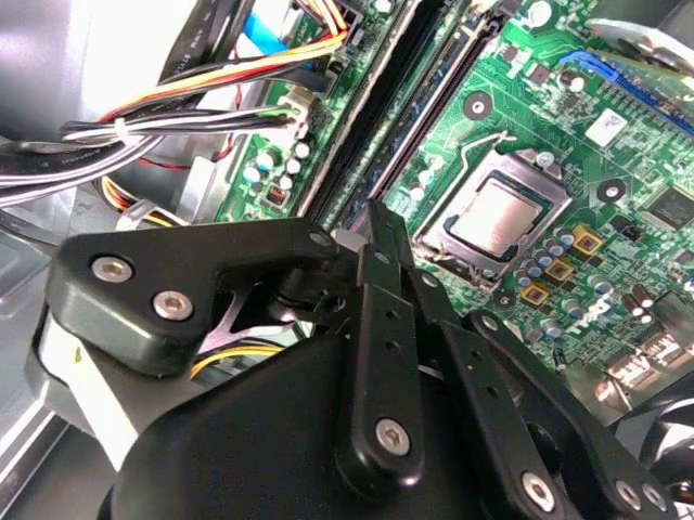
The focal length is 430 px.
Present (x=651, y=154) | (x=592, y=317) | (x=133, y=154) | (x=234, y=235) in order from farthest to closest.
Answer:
(x=592, y=317) > (x=651, y=154) > (x=133, y=154) > (x=234, y=235)

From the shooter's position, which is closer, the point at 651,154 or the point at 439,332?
the point at 439,332

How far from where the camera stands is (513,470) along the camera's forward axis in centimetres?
6.9

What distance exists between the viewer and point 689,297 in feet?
0.720

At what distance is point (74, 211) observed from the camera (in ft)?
0.591

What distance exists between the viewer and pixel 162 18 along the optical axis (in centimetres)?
18.9

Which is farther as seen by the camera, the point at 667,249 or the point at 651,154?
the point at 667,249

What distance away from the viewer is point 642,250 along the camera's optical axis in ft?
0.689

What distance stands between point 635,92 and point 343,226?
0.133m

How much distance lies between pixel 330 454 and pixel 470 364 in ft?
0.129

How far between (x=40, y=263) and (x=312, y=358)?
0.146 metres

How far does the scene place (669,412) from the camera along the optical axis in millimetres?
191

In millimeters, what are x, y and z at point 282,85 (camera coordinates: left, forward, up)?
(27, 180, 72)

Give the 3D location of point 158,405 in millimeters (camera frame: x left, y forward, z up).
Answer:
(30, 69, -24)

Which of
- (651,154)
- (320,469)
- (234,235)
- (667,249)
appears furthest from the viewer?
(667,249)

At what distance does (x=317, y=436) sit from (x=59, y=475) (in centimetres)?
20.2

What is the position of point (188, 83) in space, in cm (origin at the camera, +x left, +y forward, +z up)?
(5.0, 13.5, 5.5)

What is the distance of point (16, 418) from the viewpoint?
12.3 centimetres

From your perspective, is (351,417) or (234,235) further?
(234,235)

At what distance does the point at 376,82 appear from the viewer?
17.7 centimetres

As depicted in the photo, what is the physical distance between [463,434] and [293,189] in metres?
0.149

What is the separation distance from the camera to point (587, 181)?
0.194 metres

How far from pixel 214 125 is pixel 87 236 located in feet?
0.268
